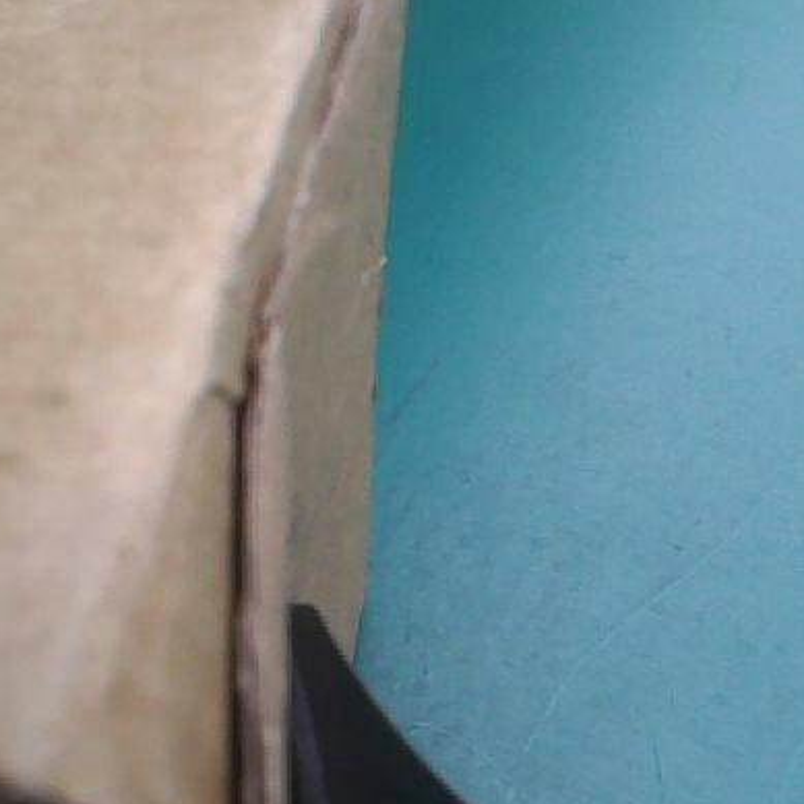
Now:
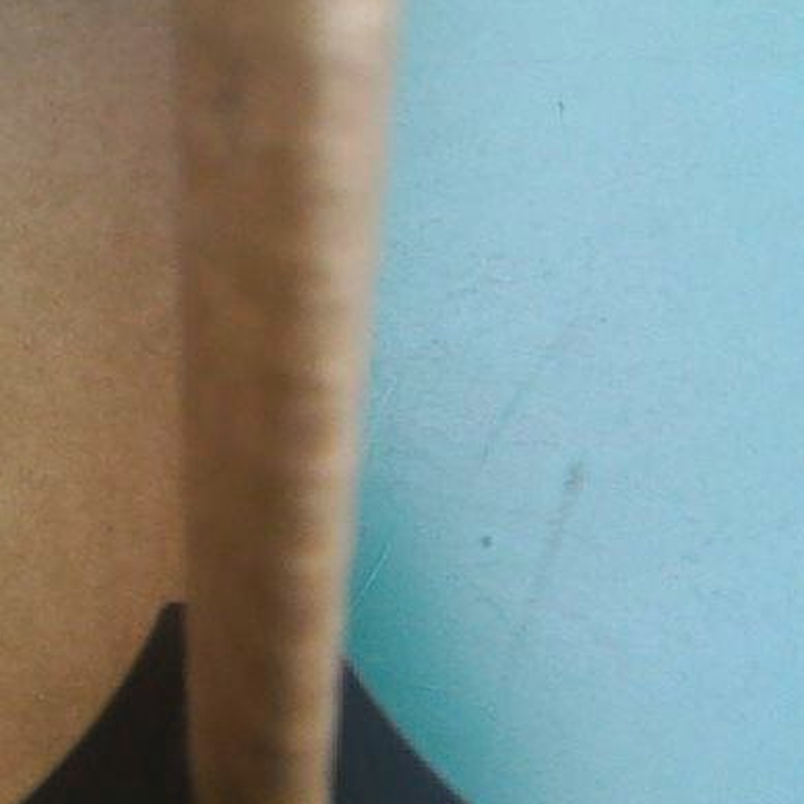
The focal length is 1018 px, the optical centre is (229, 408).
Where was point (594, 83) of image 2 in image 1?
out of view
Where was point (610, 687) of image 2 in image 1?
out of view
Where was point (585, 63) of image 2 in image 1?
out of view
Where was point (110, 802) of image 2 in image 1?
on the gripper
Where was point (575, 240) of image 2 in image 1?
out of view
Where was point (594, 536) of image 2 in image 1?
out of view
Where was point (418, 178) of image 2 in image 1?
out of view
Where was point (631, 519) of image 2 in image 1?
out of view
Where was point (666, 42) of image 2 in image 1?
out of view
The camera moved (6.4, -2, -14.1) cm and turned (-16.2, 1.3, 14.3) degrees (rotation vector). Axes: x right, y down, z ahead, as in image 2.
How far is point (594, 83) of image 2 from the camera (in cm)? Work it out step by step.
In image 1: out of view, so can't triangulate
Estimated depth ≈ 39.8 cm
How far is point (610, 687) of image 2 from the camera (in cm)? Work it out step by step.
In image 1: out of view, so can't triangulate
Estimated depth ≈ 34.5 cm
